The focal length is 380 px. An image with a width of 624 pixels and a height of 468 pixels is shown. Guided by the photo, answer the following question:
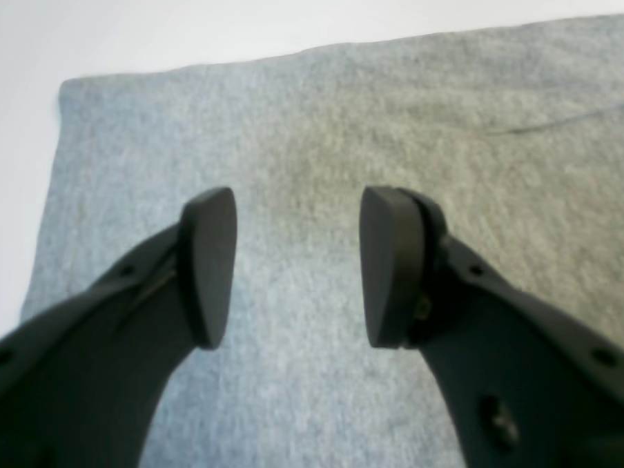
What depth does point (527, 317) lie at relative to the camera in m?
0.064

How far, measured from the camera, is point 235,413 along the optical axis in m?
0.163

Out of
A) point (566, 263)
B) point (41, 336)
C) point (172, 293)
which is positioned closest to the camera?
point (41, 336)

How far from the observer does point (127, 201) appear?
0.685ft

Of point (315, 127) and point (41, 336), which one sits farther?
point (315, 127)

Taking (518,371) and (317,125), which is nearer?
(518,371)

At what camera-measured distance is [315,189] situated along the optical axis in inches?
7.73

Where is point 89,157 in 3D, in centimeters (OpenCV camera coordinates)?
(-13.3, -4.6, 22.3)

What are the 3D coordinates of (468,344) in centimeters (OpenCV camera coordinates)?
(3.3, 2.3, 7.9)

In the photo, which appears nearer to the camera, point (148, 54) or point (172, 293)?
point (172, 293)

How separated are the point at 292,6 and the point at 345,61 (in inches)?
2.38

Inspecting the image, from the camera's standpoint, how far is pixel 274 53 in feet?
0.760

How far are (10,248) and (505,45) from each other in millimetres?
302

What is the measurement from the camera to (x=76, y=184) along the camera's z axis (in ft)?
0.710

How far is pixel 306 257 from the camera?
0.607ft

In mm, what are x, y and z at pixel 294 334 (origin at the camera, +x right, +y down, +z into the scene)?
(-8, 46, 172)

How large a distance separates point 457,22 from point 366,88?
6.9cm

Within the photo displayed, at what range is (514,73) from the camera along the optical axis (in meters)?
0.205

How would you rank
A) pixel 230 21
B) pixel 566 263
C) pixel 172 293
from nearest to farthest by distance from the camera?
1. pixel 172 293
2. pixel 566 263
3. pixel 230 21

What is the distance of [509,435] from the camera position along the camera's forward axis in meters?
0.068

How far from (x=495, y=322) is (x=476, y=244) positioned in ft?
0.380

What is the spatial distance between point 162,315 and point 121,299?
13mm

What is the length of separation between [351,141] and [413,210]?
0.397 feet
